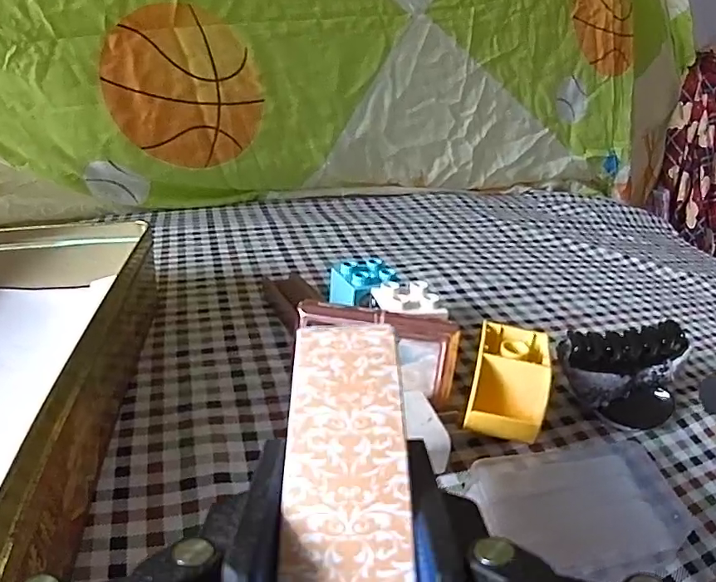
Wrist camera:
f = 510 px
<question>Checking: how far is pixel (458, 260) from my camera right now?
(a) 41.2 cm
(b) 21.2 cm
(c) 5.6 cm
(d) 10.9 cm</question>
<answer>a</answer>
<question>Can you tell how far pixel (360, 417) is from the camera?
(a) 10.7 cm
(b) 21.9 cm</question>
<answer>a</answer>
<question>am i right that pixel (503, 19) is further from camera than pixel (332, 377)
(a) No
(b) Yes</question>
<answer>b</answer>
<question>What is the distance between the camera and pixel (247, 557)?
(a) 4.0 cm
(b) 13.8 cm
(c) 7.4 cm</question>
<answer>c</answer>
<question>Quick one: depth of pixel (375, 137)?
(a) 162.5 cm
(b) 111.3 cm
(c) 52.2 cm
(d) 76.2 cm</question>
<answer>c</answer>
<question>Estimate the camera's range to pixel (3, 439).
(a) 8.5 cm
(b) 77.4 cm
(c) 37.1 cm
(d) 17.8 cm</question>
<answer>d</answer>
